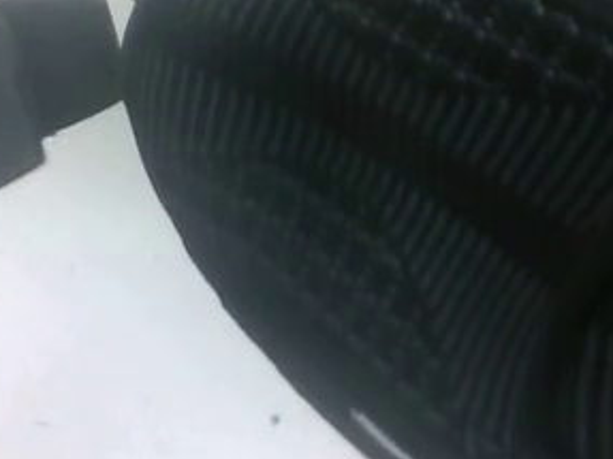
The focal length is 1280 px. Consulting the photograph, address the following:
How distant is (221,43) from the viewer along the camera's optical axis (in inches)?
6.92

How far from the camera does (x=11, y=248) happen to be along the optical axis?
0.515 meters

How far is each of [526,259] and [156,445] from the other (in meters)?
0.339

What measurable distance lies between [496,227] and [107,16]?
11.2 centimetres

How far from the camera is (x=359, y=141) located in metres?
0.162

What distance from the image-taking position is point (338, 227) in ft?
0.538

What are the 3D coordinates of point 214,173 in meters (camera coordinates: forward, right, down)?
(0.179, -0.013, -0.008)

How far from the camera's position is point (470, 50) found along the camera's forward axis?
0.497 feet

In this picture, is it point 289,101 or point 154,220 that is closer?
point 289,101

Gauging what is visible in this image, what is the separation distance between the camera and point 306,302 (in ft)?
0.548

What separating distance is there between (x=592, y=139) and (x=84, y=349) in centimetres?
37.1

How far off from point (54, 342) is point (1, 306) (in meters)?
0.030

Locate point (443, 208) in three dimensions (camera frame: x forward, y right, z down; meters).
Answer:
(0.154, 0.016, -0.003)

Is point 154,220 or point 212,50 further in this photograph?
point 154,220

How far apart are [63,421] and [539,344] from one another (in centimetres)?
36.4

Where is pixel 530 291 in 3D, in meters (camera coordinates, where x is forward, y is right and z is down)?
(0.145, 0.025, 0.007)

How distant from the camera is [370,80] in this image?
15.9cm

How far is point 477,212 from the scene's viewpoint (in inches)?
5.94

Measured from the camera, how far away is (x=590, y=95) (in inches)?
5.60

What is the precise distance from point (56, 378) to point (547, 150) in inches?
14.63
